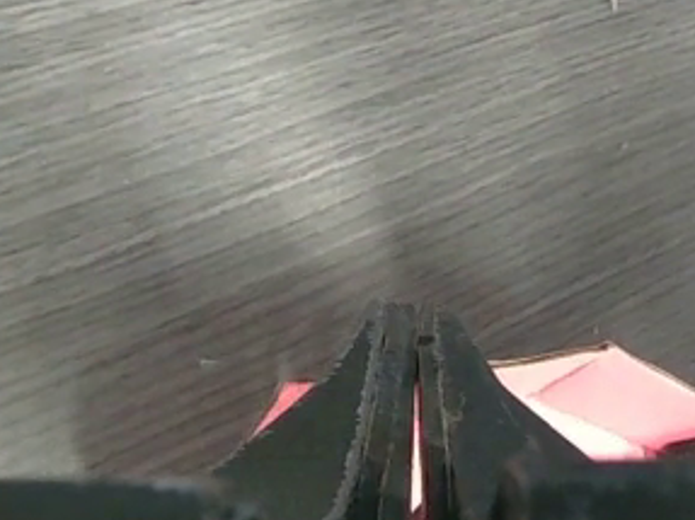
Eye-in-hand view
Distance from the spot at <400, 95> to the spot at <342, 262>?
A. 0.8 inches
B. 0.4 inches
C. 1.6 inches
C
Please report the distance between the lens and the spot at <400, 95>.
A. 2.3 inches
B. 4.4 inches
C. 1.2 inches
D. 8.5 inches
D
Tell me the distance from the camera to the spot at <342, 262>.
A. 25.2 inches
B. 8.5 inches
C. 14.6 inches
B
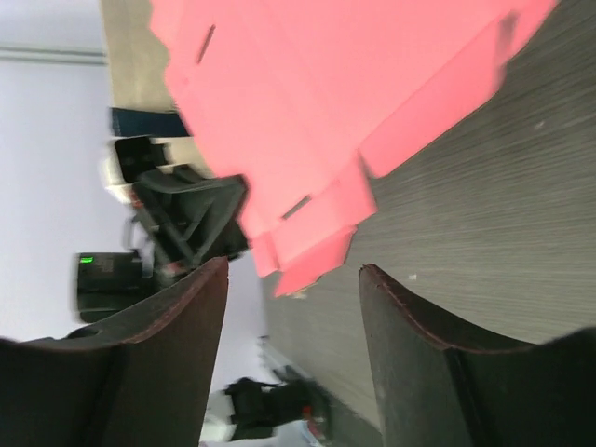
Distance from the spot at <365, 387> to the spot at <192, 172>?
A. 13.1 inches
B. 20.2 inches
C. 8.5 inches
A
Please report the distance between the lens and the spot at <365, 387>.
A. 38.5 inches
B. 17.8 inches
B
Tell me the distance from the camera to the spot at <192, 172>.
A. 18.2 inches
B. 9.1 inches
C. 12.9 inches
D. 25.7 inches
C
